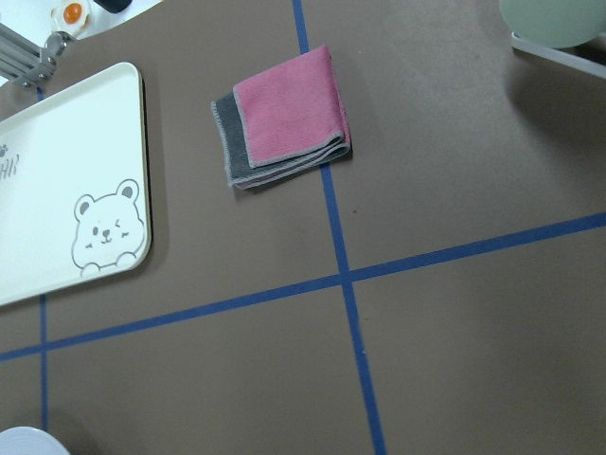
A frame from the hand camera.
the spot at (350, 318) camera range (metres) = 0.38
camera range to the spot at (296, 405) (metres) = 0.38
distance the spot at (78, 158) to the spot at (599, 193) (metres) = 0.57
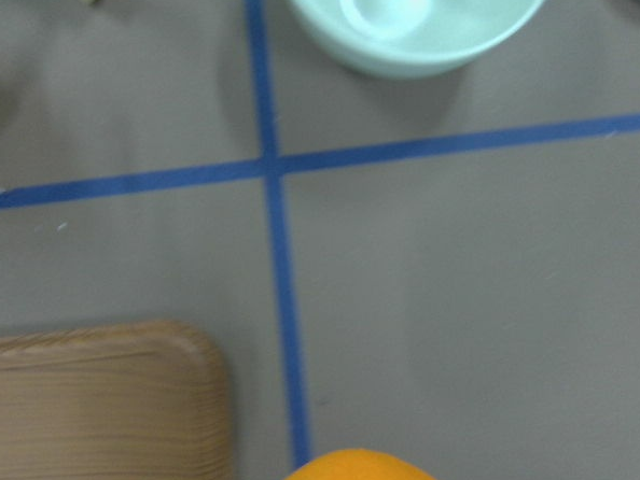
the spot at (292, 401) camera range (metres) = 0.25
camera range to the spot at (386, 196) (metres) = 0.27
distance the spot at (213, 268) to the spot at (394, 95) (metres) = 0.13
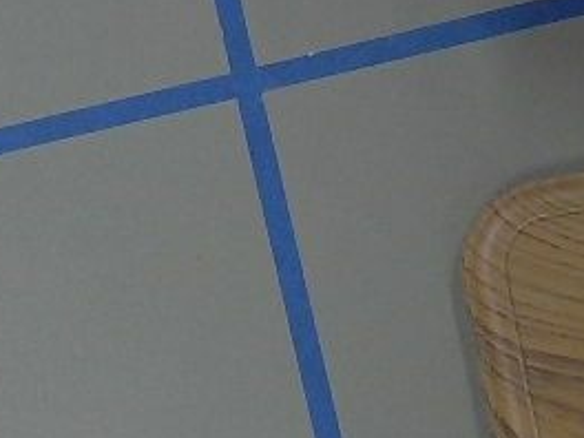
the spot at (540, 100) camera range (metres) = 0.39
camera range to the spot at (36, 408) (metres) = 0.40
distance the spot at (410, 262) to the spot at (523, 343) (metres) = 0.05
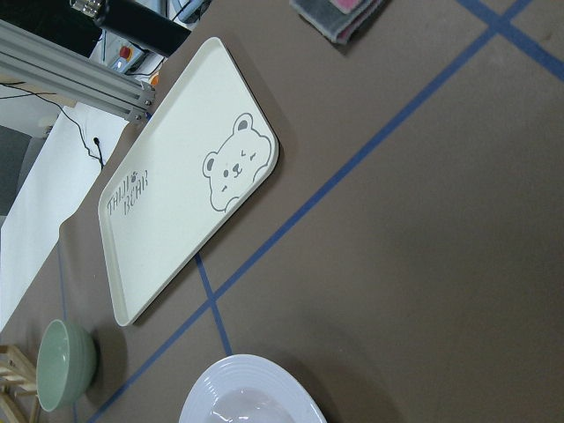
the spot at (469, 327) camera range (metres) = 0.28
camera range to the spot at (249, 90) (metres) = 0.50
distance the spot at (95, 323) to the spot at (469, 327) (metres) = 0.60
